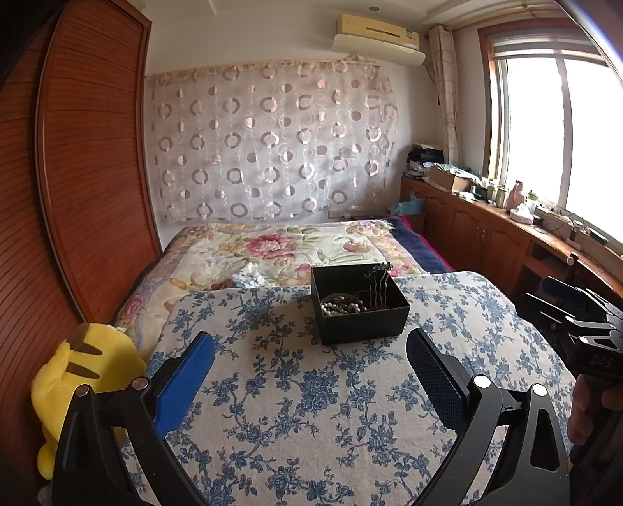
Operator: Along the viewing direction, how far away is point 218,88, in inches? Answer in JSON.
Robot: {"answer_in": 60.3}
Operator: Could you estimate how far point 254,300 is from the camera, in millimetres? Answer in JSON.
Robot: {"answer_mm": 419}
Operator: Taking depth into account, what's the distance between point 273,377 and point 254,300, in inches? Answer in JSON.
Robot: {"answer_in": 6.6}
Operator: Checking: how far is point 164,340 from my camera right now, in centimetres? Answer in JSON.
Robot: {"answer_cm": 31.9}
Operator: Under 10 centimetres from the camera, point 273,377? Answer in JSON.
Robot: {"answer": false}
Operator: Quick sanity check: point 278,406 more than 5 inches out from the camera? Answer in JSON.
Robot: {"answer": true}
